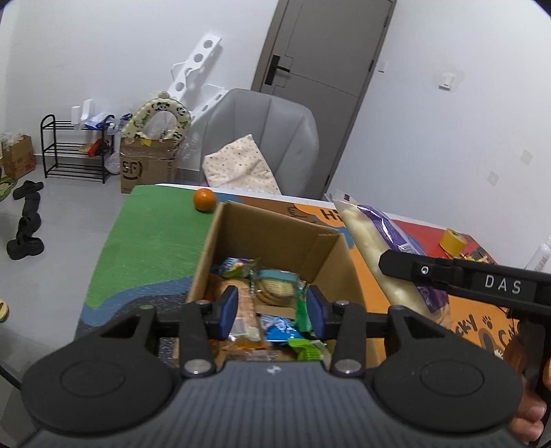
Relative to the camera, the open cardboard box seen at (276, 238) sits at a depth of 32.5 centimetres.
In camera coordinates, the spot at pixel (238, 406) has a depth of 4.6 centimetres.
Between the grey chair seen at (262, 138) and the yellow tape roll seen at (453, 240), the one that lies farther from the camera is the grey chair.
From the viewpoint of this photo, the spot at pixel (218, 173) is 96.1 centimetres away.
Between the yellow tape roll seen at (453, 240) and the orange seen at (204, 199), the distance is 66.2 centimetres.
Comparing the spot at pixel (326, 167) and the orange seen at (204, 199), the more distant object is the spot at pixel (326, 167).
The distance between the camera and the spot at pixel (214, 70) comes out to 153.4 centimetres.
Looking through the camera, the spot at pixel (141, 350) is about 6.0 centimetres away.
